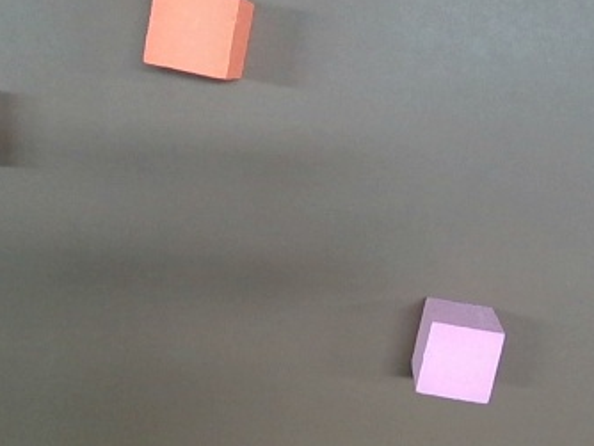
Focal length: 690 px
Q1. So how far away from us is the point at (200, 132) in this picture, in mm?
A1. About 577 mm from the camera.

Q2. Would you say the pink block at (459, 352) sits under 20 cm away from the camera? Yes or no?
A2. No

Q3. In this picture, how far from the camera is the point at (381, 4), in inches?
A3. 21.1 in from the camera.

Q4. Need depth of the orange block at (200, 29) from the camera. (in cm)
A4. About 50.1 cm from the camera.

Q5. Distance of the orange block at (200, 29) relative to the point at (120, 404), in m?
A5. Around 0.344 m, point to point.

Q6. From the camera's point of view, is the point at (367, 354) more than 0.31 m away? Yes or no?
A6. Yes

